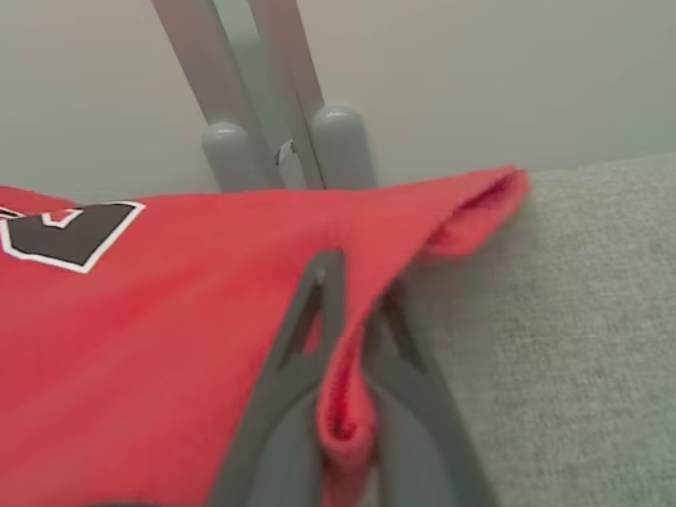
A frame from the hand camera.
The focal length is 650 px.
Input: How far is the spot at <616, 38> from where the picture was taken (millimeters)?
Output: 429
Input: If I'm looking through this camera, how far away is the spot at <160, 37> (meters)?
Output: 0.443
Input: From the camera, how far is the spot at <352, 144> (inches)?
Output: 19.4
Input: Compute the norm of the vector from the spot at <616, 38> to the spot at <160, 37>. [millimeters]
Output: 313
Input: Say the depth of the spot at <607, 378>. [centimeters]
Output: 14.9
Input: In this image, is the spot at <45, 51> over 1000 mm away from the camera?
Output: No.
